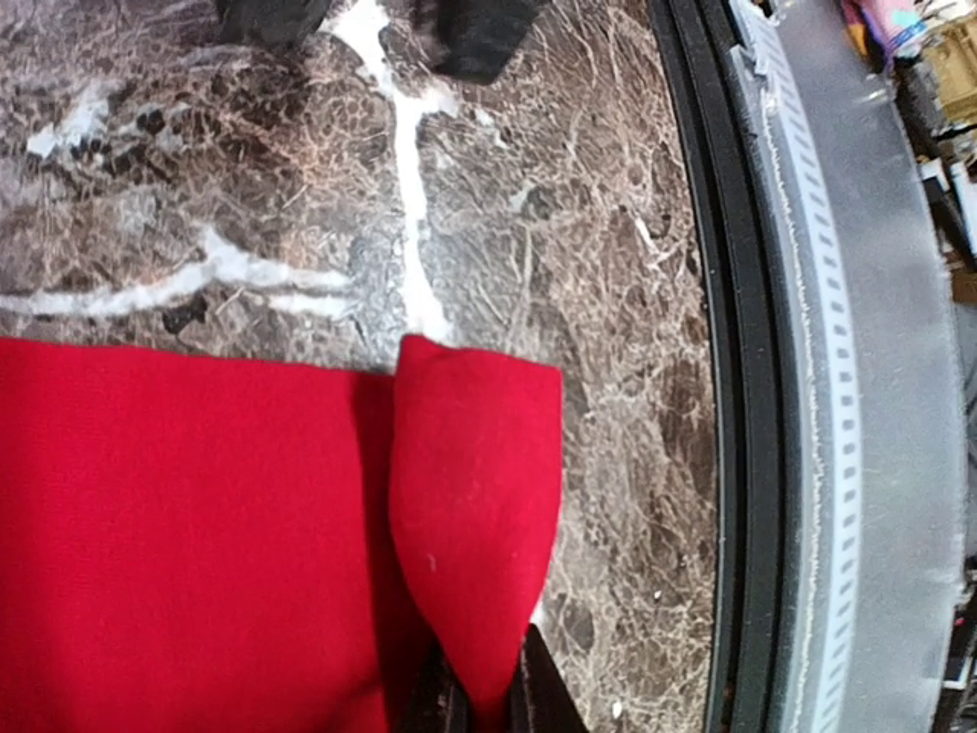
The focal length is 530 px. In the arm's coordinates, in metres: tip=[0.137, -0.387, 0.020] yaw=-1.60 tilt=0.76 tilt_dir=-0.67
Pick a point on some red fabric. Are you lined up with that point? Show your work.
Red fabric: pixel (202, 579)
Going straight down, the gripper lands at: (462, 627)
Error right in the image: about -0.050 m
Error up in the image: about 0.016 m
Image right, in the arm's axes = (cos(yaw), sin(yaw)) = (cos(-1.60), sin(-1.60)) = (-0.029, -1.000)
Image up, in the arm's axes = (-sin(yaw), cos(yaw)) = (1.000, -0.029)
Move = error right * image right + error up * image up = -0.050 * (-0.029, -1.000) + 0.016 * (1.000, -0.029) = (0.017, 0.050) m
New position = tip + move = (0.137, -0.387) + (0.017, 0.050) = (0.154, -0.337) m
Distance to move = sqrt(0.017^2 + 0.050^2) = 0.053 m
Lined up (within 0.02 m)? 0.053 >= 0.02, so no
